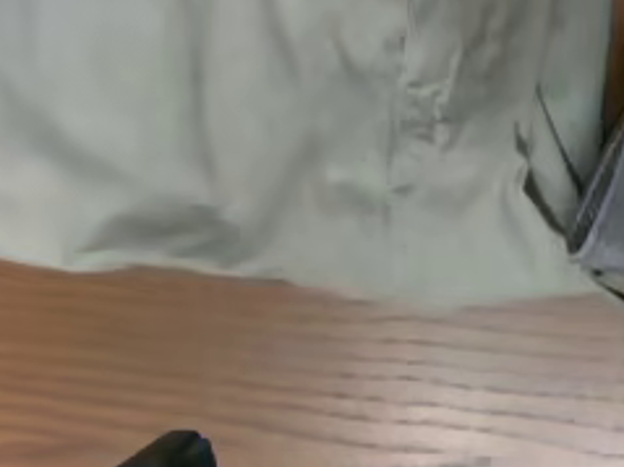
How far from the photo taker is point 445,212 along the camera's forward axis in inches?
10.28

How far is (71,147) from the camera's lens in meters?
0.298

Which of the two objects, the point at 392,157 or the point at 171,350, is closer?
the point at 392,157

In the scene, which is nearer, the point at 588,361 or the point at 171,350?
the point at 588,361

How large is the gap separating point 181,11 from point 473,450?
0.590ft

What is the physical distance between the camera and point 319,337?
31.4cm

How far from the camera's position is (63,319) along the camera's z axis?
339mm

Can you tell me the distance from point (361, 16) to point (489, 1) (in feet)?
0.134

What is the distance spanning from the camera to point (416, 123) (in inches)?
10.33

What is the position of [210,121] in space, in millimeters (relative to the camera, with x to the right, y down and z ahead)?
(-32, -37, 288)

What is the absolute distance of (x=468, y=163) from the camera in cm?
25.6

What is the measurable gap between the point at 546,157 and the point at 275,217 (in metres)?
0.089

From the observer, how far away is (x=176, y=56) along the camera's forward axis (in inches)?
11.31

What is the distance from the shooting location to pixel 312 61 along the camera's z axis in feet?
0.901

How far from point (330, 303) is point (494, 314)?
59mm

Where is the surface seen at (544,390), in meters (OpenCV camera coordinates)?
(0.082, 0.055, 0.293)

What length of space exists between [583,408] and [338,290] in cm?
9.6

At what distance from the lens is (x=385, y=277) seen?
0.904ft

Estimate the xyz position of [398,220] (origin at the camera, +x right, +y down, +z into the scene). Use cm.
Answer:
(2.7, -0.4, 26.7)

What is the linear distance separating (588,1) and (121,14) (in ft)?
0.496

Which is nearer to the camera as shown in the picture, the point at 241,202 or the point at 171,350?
the point at 241,202
